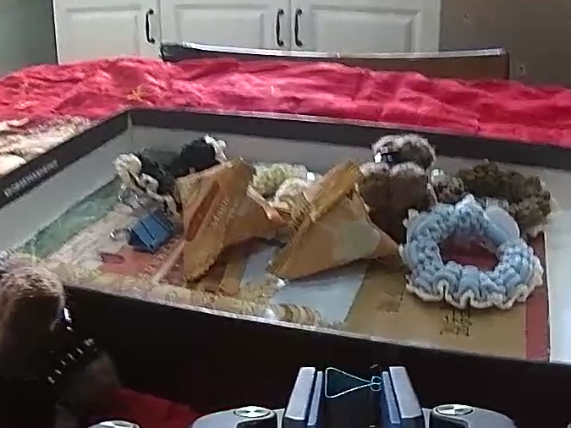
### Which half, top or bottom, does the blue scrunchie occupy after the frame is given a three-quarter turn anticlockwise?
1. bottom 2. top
1. bottom

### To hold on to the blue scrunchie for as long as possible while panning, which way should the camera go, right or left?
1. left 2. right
2. right

